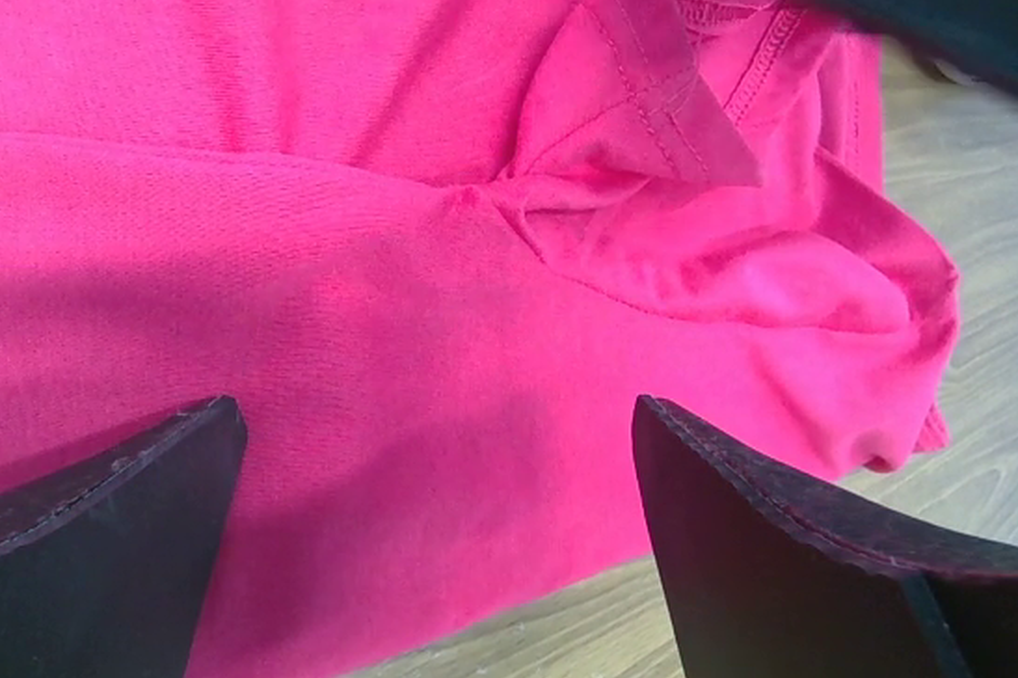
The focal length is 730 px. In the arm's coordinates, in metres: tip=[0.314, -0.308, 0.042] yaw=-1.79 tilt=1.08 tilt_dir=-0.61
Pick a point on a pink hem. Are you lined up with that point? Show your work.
Pink hem: pixel (328, 248)
Going straight down, the gripper lands at: (381, 410)
Gap right in the image ≈ -0.013 m
Gap up in the image ≈ 0.037 m
Image right, in the arm's axes = (cos(yaw), sin(yaw)) = (cos(-1.79), sin(-1.79)) = (-0.217, -0.976)
Image up, in the arm's axes = (-sin(yaw), cos(yaw)) = (0.976, -0.217)
Move = gap right * image right + gap up * image up = -0.013 * (-0.217, -0.976) + 0.037 * (0.976, -0.217) = (0.039, 0.005) m
Goal = tip + move = (0.314, -0.308) + (0.039, 0.005) = (0.353, -0.303) m
Length of the move = sqrt(0.039^2 + 0.005^2) = 0.039 m
Lined up (within 0.02 m)? 0.039 >= 0.02, so no
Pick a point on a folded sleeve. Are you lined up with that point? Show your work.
Folded sleeve: pixel (644, 82)
Going straight down, the gripper lands at: (381, 410)
Gap right in the image ≈ 0.060 m
Gap up in the image ≈ 0.082 m
Image right, in the arm's axes = (cos(yaw), sin(yaw)) = (cos(-1.79), sin(-1.79)) = (-0.217, -0.976)
Image up, in the arm's axes = (-sin(yaw), cos(yaw)) = (0.976, -0.217)
Move = gap right * image right + gap up * image up = 0.060 * (-0.217, -0.976) + 0.082 * (0.976, -0.217) = (0.067, -0.076) m
Goal = tip + move = (0.314, -0.308) + (0.067, -0.076) = (0.381, -0.384) m
Length of the move = sqrt(0.067^2 + (-0.076)^2) = 0.101 m
Lined up (within 0.02 m)? 0.101 >= 0.02, so no
